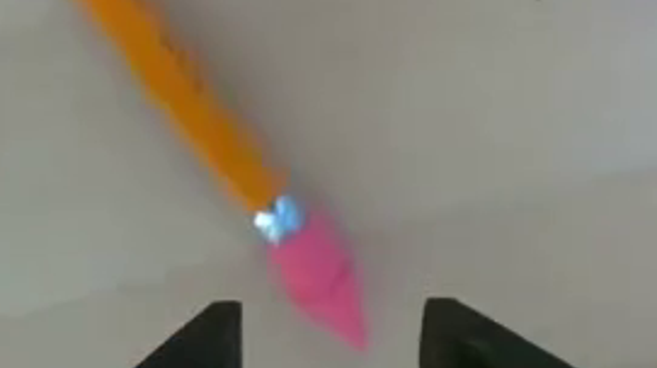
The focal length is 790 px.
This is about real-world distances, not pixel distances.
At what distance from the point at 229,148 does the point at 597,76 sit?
0.198 feet

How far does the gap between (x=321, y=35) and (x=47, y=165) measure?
4.9 cm

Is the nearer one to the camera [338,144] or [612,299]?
[338,144]

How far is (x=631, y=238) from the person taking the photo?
14.6cm

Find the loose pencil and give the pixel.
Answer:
[120, 15]

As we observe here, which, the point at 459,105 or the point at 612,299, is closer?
the point at 459,105

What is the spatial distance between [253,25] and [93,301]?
0.188ft

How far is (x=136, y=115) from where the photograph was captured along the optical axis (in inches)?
4.88

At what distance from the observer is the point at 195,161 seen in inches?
5.05

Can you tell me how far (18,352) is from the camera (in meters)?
0.140

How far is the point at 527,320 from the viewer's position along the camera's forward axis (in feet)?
0.495

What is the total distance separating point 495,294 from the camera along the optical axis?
0.483 feet

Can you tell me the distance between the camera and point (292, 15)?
12.1 centimetres

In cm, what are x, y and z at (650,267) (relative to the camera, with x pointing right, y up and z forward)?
(5.8, -1.5, 14.9)

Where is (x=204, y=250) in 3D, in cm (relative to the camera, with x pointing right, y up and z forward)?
(-2.2, -1.2, 13.6)

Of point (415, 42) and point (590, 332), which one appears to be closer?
point (415, 42)

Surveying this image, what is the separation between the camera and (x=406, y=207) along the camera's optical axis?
137 millimetres
